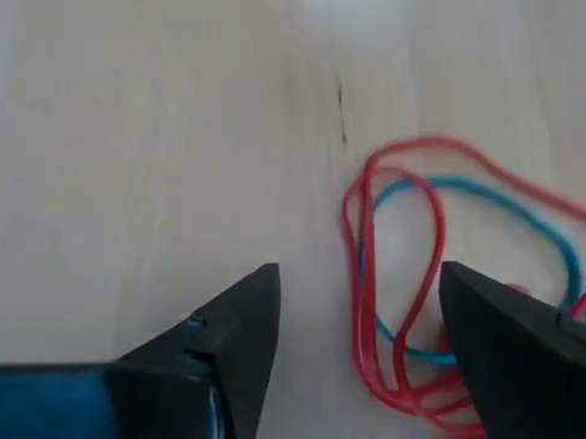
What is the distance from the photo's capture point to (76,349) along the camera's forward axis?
115mm

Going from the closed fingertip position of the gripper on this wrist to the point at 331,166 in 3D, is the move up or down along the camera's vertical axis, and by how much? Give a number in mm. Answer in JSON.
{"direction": "up", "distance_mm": 37}

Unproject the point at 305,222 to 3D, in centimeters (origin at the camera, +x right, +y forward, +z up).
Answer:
(0.4, 12.8, -0.1)

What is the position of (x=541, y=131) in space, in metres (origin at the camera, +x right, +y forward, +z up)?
(0.091, 0.139, 0.032)

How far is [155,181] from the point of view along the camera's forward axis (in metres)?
0.132

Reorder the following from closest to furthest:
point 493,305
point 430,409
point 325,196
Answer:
point 493,305 → point 430,409 → point 325,196

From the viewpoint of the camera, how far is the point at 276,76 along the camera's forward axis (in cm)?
14.5

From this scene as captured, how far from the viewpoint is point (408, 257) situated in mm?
124

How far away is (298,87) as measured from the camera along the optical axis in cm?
14.4

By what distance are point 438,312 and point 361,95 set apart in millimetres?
80

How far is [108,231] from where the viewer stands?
127 millimetres

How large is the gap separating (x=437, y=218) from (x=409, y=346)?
4.2 cm

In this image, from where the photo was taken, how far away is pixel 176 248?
125 millimetres

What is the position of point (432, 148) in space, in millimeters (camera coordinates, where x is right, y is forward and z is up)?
(49, 136, 25)

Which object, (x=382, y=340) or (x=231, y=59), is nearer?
(x=382, y=340)

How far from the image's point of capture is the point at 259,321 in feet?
0.270

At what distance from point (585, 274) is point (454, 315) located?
6.3 centimetres

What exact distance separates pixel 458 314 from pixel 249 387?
0.050m

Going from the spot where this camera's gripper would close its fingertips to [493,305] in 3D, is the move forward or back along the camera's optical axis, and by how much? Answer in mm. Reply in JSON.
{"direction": "back", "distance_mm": 32}

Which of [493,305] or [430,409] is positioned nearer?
[493,305]

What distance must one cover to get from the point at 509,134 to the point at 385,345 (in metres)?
0.088

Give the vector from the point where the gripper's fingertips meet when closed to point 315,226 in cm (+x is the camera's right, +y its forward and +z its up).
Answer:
(-1.0, 1.9, 1.7)

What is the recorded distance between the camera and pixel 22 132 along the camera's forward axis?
13.8 centimetres

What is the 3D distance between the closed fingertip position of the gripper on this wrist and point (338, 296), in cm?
1.3

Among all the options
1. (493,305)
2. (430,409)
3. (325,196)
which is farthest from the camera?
(325,196)

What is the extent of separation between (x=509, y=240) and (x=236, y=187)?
91mm
